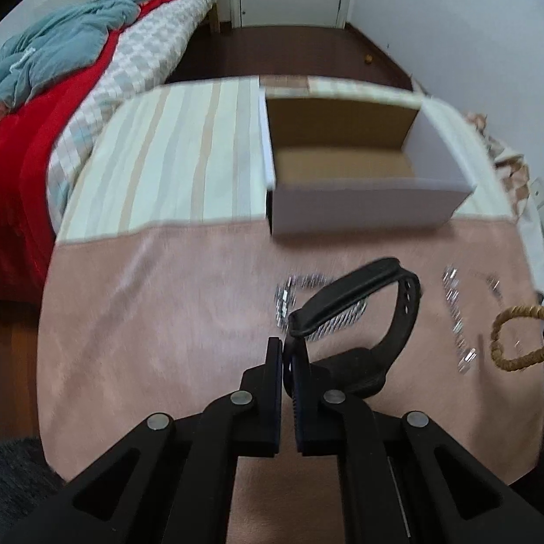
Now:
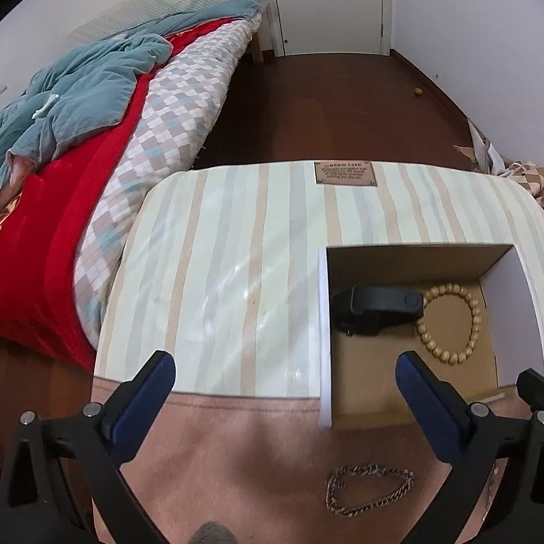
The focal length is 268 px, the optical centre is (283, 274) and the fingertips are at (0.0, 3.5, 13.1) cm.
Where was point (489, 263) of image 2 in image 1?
[404, 127]
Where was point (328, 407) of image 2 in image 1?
[272, 181]
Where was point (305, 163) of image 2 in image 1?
[252, 76]
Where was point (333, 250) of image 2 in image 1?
[272, 101]
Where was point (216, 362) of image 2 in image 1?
[170, 198]
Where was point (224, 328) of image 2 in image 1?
[179, 174]
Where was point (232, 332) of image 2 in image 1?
[185, 174]
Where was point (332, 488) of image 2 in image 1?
[283, 303]
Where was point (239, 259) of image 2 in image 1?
[194, 131]
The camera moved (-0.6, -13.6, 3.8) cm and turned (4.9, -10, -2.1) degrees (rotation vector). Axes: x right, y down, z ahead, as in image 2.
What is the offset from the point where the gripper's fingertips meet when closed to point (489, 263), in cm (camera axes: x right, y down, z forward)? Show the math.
In image 1: (404, 127)
Lens distortion: too large to triangulate
Estimated depth ≈ 19.7 cm
Right of the camera ≈ 19.2 cm
Down from the camera ≈ -1.0 cm
Offset = (right, down, depth) - fingertips = (19.2, -1.0, 19.7) - (0.0, 3.5, 13.1) = (19.2, -4.5, 6.6) cm
Would closing now pinch that exact spot? no
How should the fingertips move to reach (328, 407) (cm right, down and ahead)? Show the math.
In image 1: (272, 181)
Lens distortion: too large to triangulate
Estimated depth ≈ 14.0 cm
Right of the camera ≈ 2.6 cm
Down from the camera ≈ 7.7 cm
Offset = (right, down, depth) - fingertips = (2.6, 7.7, 14.0) - (0.0, 3.5, 13.1) = (2.6, 4.2, 0.9) cm
Would closing now pinch that exact spot? no
